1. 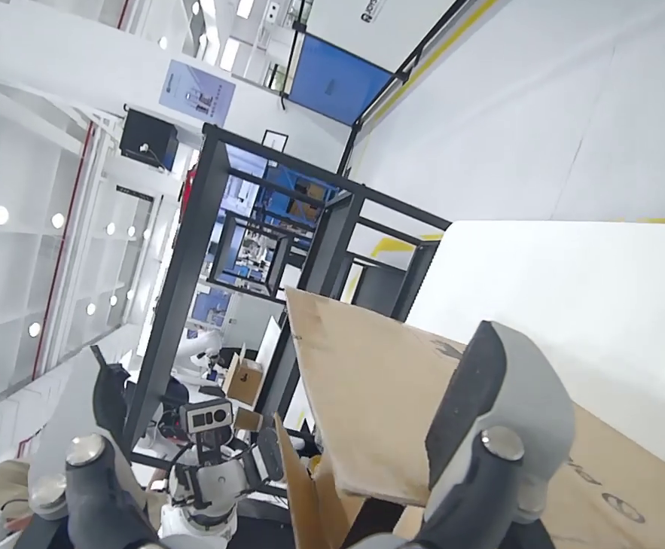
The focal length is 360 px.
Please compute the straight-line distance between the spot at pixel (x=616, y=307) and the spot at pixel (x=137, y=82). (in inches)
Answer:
149.0
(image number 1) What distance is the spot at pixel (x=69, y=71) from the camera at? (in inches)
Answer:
120.5
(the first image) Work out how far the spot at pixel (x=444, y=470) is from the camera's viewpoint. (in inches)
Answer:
3.1
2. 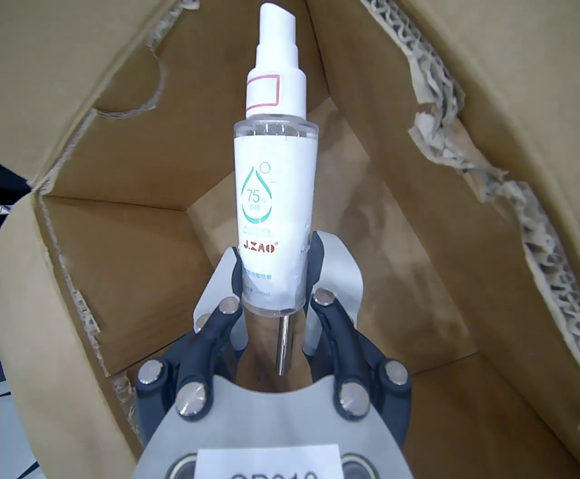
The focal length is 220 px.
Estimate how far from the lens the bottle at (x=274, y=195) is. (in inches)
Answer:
3.8
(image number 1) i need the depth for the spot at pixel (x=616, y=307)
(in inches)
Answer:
13.4
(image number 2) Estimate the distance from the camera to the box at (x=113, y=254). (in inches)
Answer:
7.3
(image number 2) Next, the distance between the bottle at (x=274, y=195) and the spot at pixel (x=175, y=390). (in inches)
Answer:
3.1
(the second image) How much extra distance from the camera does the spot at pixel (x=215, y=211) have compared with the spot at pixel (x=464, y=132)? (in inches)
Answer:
8.3
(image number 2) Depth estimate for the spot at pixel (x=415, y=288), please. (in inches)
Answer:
8.6
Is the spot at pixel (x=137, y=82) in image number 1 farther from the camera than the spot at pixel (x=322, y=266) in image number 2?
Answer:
Yes
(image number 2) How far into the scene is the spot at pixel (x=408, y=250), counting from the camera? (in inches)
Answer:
8.6
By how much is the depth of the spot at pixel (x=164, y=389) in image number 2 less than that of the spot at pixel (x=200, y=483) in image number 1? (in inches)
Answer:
12.0
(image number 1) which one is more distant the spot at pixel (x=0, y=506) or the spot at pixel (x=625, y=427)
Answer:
spot at pixel (x=0, y=506)
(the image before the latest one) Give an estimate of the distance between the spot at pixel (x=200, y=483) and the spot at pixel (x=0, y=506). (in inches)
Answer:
29.8
